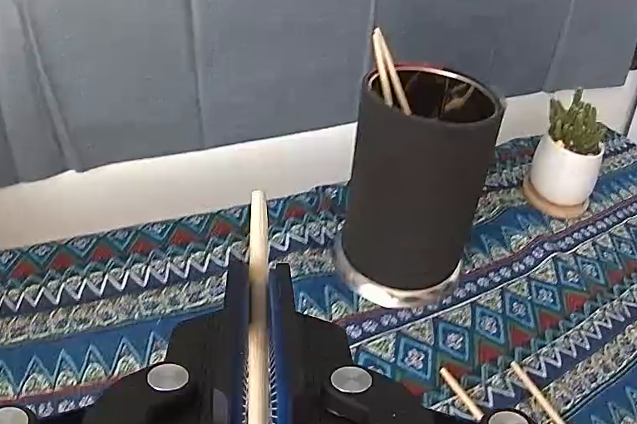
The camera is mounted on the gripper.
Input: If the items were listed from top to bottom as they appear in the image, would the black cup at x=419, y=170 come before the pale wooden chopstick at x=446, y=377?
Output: yes
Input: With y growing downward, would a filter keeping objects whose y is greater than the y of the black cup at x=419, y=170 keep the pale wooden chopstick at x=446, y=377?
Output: yes
